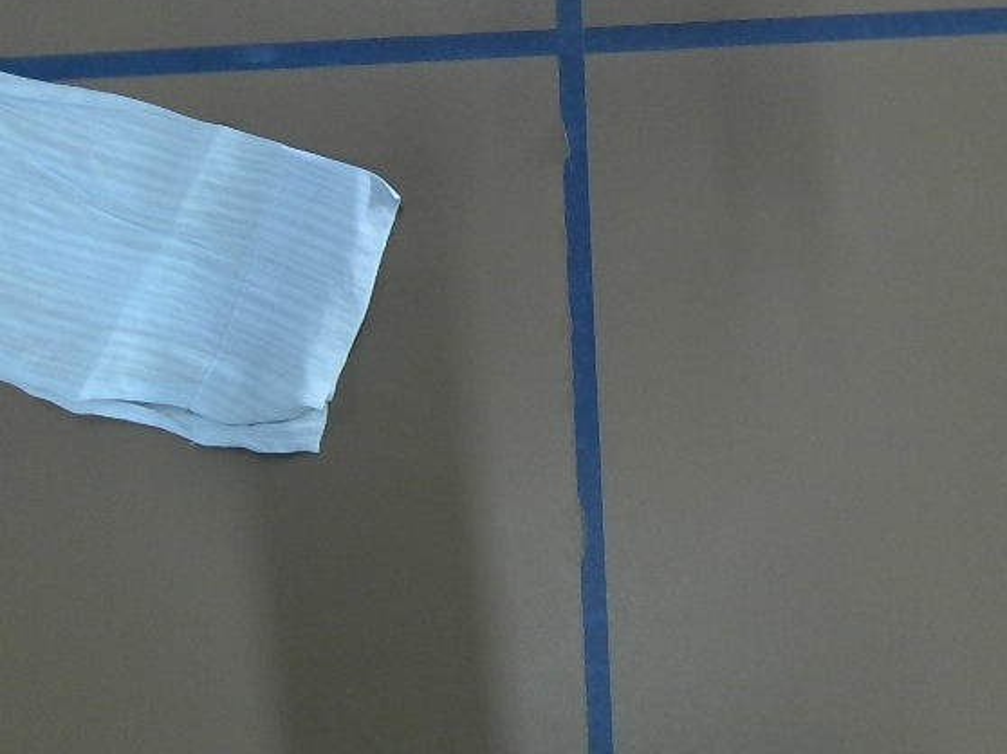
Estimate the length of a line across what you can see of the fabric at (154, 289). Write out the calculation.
True span: about 12.2 cm
Edges: (117, 417), (204, 123)
Span in the image = sqrt((204 - 117)^2 + (417 - 123)^2) = 307 px
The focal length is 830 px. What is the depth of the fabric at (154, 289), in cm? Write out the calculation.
Depth = focal length * true span / span in the image = 830 * 12.2 / 307 = 33.0 cm
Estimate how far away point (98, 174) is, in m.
0.33
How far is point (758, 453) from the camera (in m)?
0.34
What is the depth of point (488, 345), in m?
0.33
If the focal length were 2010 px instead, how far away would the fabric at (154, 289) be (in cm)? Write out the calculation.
Depth = focal length * true span / span in the image = 2010 * 12.2 / 307 = 79.9 cm
